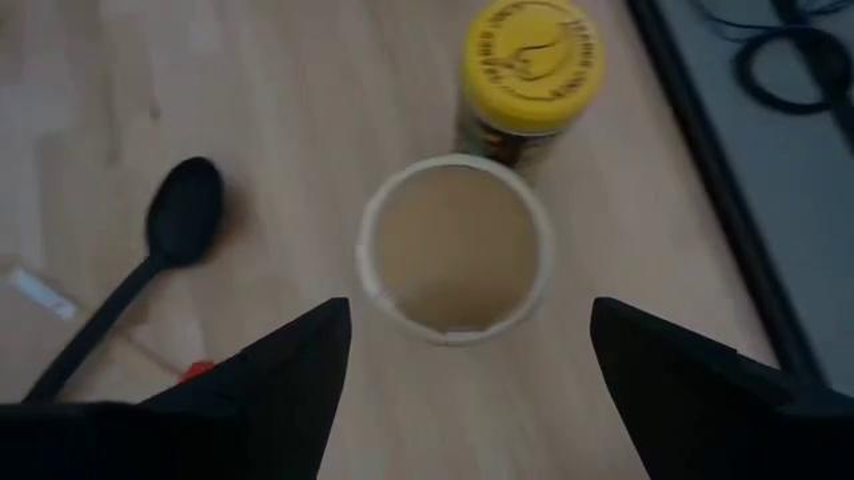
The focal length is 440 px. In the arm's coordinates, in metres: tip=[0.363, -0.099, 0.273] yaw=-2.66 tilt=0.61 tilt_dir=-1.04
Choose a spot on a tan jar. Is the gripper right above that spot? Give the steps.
Tan jar: at (457, 247)
Spot straight below the gripper: (468, 321)
Error right in the image ≈ -0.004 m
Error up in the image ≈ 0.023 m
Image right, in the arm's axes = (cos(yaw), sin(yaw)) = (cos(-2.66), sin(-2.66)) = (-0.886, -0.463)
Image up, in the arm's axes = (-sin(yaw), cos(yaw)) = (0.463, -0.886)
Move = error right × image right + error up × image up = -0.004 × (-0.886, -0.463) + 0.023 × (0.463, -0.886) = (0.014, -0.019) m
New position = tip + move = (0.363, -0.099) + (0.014, -0.019) = (0.377, -0.118) m
Length of the move = √(0.014² + (-0.019)²) = 0.024 m
Lined up (within 0.02 m)? 0.024 ≥ 0.02, so no
